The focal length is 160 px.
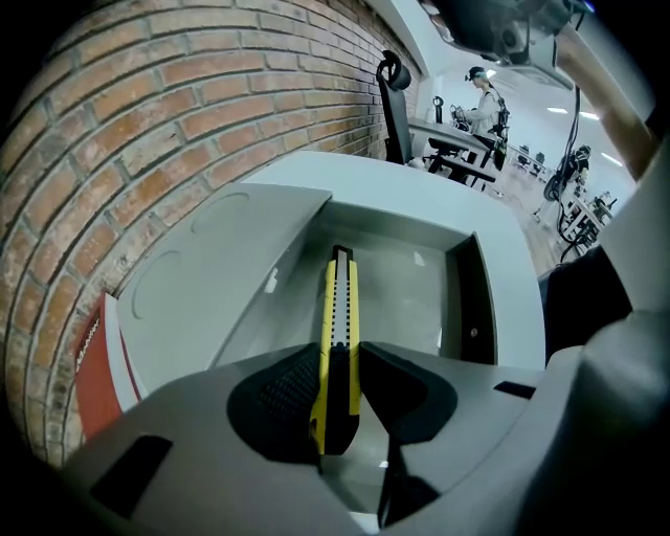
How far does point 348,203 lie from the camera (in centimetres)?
16.0

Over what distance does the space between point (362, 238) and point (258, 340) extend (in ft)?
0.475

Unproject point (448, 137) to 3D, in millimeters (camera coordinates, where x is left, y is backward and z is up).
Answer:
(-847, -837, 982)

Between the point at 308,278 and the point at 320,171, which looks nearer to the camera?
the point at 308,278

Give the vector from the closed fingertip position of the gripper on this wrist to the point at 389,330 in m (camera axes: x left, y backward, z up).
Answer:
(-0.035, -0.007, 0.003)

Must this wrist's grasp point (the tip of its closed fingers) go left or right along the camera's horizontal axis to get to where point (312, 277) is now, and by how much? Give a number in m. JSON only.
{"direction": "left", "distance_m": 0.031}

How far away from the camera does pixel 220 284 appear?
10.0 centimetres

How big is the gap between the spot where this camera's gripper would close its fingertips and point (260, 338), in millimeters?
71

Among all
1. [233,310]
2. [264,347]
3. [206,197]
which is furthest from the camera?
[206,197]

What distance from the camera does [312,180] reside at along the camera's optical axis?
0.280 metres

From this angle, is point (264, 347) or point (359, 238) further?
point (359, 238)

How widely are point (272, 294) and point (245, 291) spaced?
28 mm

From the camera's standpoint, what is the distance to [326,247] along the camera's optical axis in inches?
6.64

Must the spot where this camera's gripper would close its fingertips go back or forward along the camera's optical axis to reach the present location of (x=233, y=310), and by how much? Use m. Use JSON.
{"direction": "back", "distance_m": 0.022}

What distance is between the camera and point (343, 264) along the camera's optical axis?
0.132m

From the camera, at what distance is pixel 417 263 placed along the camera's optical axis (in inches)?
6.00

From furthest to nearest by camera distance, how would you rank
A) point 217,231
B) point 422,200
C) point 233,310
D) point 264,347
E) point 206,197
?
point 206,197 → point 422,200 → point 217,231 → point 264,347 → point 233,310

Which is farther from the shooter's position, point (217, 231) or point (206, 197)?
point (206, 197)

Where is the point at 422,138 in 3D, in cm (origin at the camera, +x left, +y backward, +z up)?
(-135.9, -190.0, 203.8)

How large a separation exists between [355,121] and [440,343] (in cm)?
89.9

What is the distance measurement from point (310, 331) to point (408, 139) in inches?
44.09

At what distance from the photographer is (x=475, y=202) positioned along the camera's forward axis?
0.770 ft

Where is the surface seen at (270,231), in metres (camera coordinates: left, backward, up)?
(0.056, -0.127, 0.030)

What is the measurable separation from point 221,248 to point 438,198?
0.318 meters

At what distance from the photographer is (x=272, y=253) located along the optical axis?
113mm

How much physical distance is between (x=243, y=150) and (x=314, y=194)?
0.971 ft

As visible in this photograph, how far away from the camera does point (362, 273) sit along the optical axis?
0.148m
